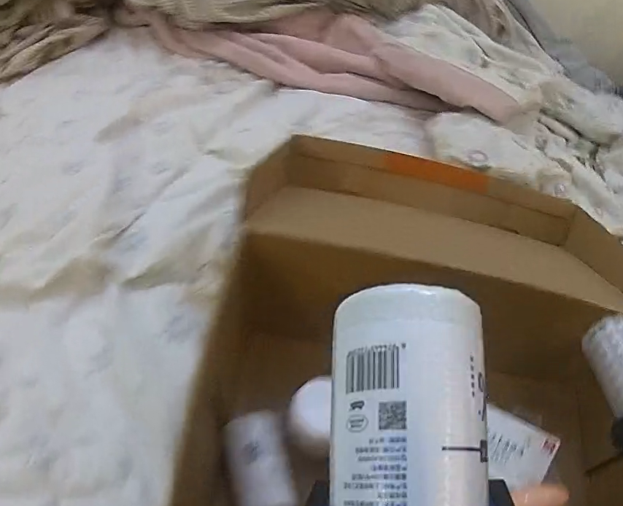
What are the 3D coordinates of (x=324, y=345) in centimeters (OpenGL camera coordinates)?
(0.9, -6.7, -32.2)

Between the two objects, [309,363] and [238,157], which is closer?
[309,363]

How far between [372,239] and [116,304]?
206 mm

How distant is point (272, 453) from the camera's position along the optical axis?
24.4 centimetres

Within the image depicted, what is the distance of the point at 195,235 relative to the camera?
380 millimetres

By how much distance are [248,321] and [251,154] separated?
8.14 inches

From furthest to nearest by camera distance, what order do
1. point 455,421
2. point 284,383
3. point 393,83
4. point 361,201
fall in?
point 393,83, point 361,201, point 284,383, point 455,421

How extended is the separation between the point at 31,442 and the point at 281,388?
0.195 metres

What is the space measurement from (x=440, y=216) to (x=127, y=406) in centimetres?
29.7

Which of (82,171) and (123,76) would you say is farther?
(123,76)

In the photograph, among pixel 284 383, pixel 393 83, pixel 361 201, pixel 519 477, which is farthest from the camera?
pixel 393 83

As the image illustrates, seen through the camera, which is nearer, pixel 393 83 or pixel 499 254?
pixel 499 254

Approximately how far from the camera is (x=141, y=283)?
0.350 m

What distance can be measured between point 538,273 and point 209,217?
0.272 m

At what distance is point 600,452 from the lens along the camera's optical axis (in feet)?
0.844

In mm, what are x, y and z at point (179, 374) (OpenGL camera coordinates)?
(-96, -80, -302)

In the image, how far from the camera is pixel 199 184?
16.59 inches

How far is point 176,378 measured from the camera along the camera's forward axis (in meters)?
0.301

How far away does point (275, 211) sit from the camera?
0.318 m

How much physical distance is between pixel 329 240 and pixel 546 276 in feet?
0.491

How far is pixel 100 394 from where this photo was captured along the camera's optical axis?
288mm

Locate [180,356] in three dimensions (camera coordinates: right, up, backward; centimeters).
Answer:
(-9.7, -6.9, -31.1)

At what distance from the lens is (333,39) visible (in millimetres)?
599
